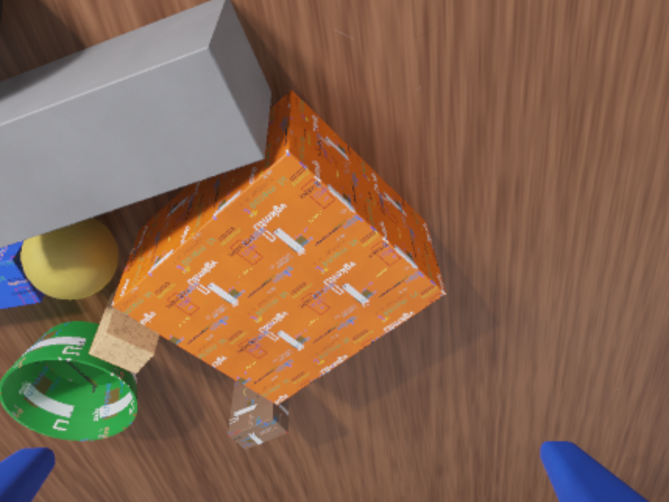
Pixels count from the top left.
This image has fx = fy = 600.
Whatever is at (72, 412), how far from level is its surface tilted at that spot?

Around 75 deg

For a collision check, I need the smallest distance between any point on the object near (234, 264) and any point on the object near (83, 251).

Around 0.011 metres

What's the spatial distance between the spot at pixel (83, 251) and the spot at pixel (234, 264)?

Around 0.120 metres

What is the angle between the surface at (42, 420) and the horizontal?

Around 77 deg

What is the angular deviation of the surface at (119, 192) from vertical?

Around 90 deg

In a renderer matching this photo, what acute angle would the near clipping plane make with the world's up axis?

Around 52 deg

